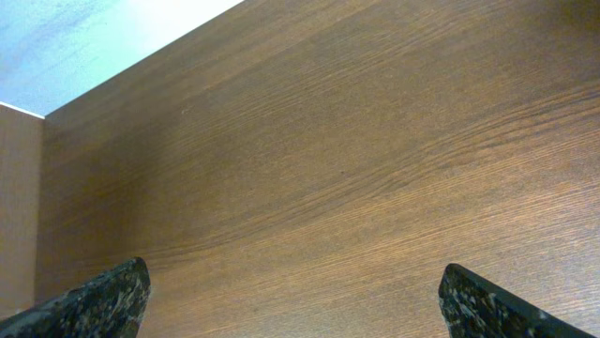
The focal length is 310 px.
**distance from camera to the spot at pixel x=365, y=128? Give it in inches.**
16.2 inches, roughly.

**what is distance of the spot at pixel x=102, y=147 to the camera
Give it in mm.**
The depth is 599 millimeters.

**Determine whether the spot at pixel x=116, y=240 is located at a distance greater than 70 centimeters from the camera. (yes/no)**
no

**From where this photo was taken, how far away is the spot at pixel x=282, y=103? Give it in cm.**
Close to 47.0 centimeters.

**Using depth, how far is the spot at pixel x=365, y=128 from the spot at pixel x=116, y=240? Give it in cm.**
My estimate is 45.6 centimeters.

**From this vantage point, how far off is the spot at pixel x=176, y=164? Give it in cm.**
I'd say 51.7 centimeters.

